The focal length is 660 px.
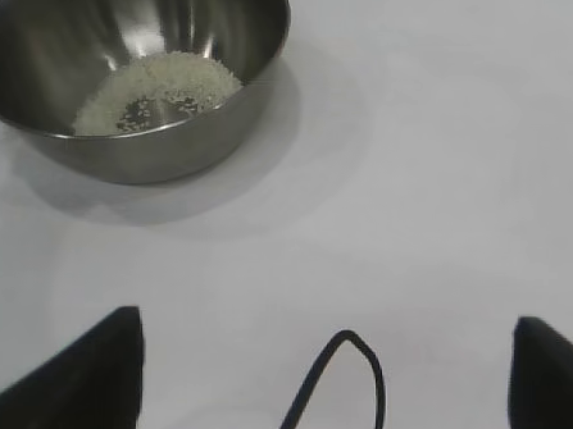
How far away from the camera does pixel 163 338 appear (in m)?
0.397

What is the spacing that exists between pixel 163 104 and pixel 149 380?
227mm

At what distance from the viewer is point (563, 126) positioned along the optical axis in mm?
486

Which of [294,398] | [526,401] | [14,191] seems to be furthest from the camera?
[14,191]

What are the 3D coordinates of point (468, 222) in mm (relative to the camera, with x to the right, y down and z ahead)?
(122, 5, 435)

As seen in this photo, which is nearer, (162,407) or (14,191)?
(162,407)

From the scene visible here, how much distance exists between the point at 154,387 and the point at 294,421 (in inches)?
3.20

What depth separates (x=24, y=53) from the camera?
482 millimetres

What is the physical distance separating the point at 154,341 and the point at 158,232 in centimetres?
8.0

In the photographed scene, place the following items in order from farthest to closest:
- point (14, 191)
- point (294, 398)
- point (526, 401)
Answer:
point (14, 191) → point (294, 398) → point (526, 401)

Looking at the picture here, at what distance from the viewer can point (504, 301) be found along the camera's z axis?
0.396 metres

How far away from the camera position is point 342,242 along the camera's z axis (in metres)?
0.432

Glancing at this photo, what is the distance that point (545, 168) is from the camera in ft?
1.513

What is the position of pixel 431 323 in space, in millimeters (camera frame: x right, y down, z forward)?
(86, 65, 391)

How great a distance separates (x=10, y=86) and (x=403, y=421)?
1.102 feet

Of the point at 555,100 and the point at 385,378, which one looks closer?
the point at 385,378

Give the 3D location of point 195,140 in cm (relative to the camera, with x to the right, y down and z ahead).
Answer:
(-5.6, -4.6, 41.0)

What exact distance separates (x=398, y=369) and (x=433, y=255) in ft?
0.273

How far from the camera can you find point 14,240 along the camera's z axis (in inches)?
17.66

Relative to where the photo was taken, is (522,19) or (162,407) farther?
(522,19)

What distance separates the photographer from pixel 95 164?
1.364 feet

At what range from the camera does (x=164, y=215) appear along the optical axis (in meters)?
0.455
